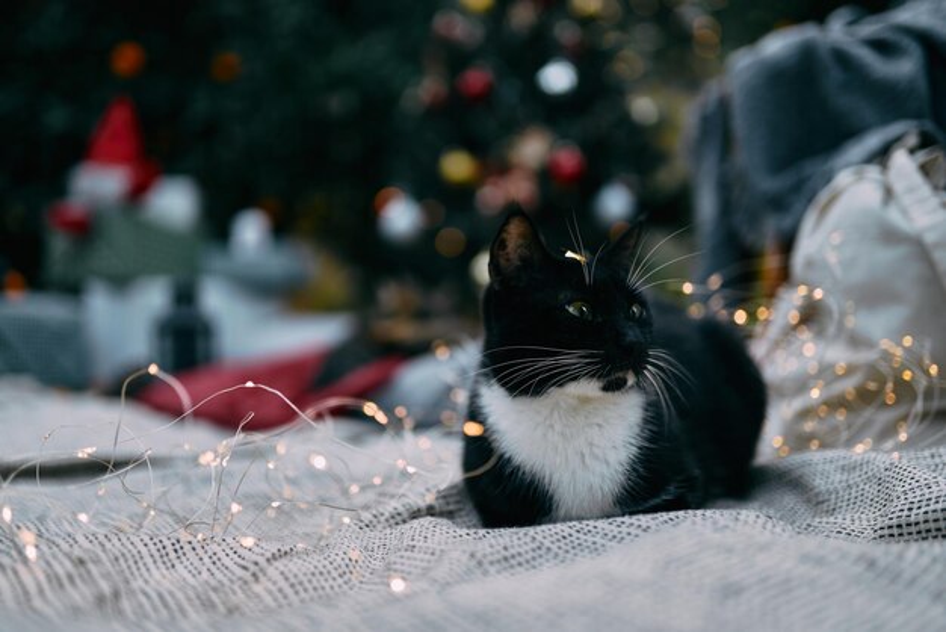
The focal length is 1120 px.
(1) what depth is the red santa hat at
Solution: 2.20 m
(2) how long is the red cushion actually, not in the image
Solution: 0.39 m
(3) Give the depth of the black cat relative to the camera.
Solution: 1.06 m
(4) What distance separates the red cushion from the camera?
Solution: 1.64 m
